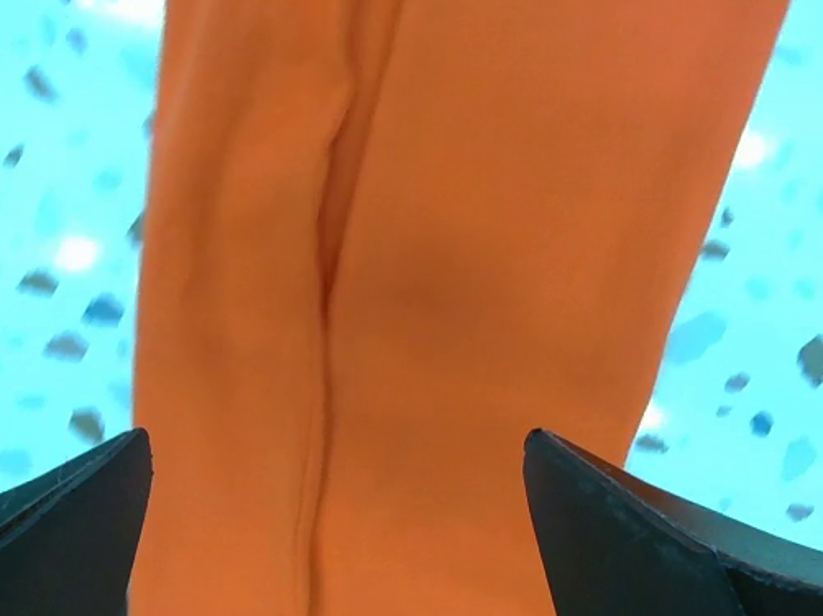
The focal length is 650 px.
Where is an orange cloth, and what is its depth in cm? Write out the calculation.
Pixel: (436, 183)
Edges: (140, 312), (655, 362)
Apparent size = √((655 - 140)² + (362 - 312)²) = 517 px
Real size ≈ 21.2 cm
Distance = focal length × real size / apparent size = 650 × 21.2 / 517 = 26.7 cm
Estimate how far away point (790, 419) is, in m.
0.25
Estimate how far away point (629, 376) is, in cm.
25.7
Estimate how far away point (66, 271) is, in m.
0.28
